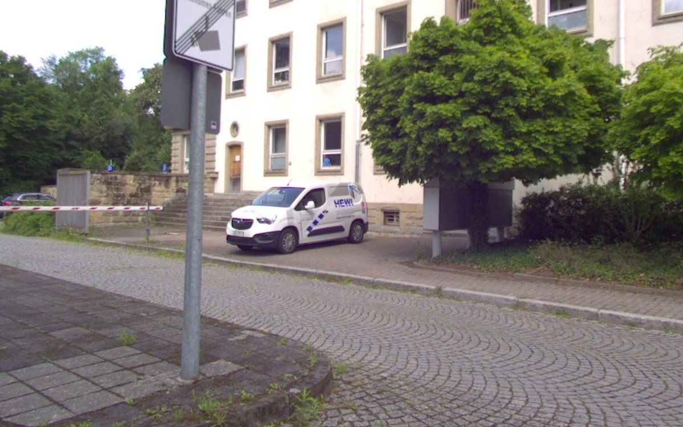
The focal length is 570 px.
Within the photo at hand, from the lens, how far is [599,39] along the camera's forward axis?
1464 centimetres

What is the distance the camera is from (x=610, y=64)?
11.7 m

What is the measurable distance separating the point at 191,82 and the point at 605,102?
2130 cm

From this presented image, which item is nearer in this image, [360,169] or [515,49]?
[515,49]

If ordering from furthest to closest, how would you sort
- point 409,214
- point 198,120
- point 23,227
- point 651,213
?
point 198,120, point 23,227, point 409,214, point 651,213

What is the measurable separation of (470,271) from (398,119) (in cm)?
341

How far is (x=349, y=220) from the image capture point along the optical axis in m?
16.1

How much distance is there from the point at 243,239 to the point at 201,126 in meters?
13.9

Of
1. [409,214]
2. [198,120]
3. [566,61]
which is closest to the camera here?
[566,61]

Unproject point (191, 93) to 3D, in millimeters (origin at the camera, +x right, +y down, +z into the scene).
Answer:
(-7374, -5756, 27600)

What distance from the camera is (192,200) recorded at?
24.2 m

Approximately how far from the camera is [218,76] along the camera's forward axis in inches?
1029

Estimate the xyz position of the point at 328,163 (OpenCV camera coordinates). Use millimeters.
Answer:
(-512, -1870, 21553)

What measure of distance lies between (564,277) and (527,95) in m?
3.19

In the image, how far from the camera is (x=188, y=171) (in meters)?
28.6

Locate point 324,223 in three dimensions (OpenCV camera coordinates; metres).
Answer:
(-0.47, 0.25, 15.28)

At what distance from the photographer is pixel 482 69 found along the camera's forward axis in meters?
10.1

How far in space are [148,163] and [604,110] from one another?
185 feet

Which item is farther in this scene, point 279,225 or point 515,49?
point 279,225

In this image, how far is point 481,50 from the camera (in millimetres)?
10608

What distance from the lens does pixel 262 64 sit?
2396 cm

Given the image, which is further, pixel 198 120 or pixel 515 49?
pixel 198 120

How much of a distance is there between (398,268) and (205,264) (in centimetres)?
500
